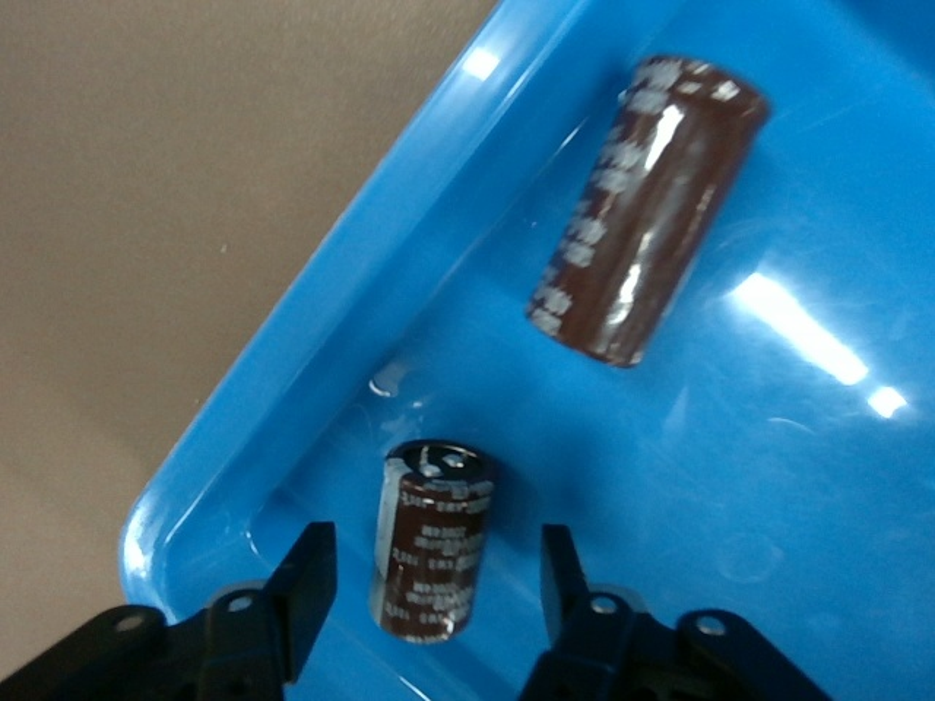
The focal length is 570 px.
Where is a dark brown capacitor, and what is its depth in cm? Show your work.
Position in the image: (690, 117)
Edge pixels: (570, 346), (715, 68)
Span in pixels = sqrt((715 - 570)**2 + (346 - 68)**2) = 314 px
Real span ~ 6.0 cm
Distance from the camera = focal length * real span / span in pixels = 570 * 6.0 / 314 = 10.9 cm
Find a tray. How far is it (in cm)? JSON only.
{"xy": [748, 473], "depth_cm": 14.9}
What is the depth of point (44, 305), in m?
0.18
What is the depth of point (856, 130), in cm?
12.8
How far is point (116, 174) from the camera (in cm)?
16.5
